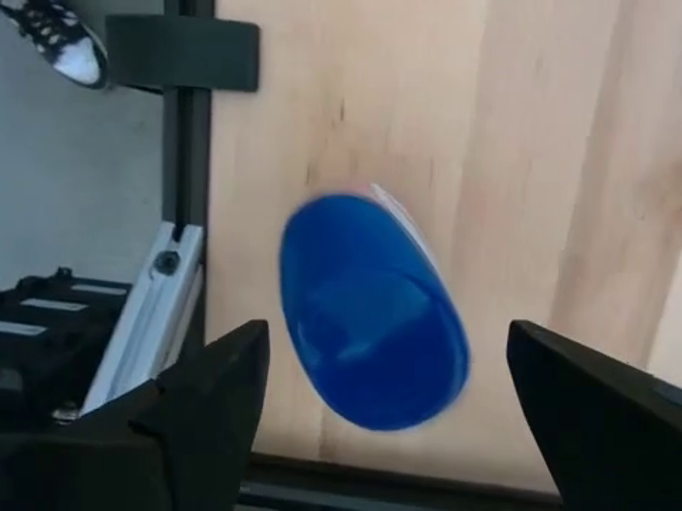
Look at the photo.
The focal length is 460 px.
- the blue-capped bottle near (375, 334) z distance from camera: 0.11m.
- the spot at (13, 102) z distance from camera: 0.85m.
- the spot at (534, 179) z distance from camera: 0.18m.
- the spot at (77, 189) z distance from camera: 0.88m.
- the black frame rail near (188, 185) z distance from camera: 0.20m.
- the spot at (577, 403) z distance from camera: 0.08m.
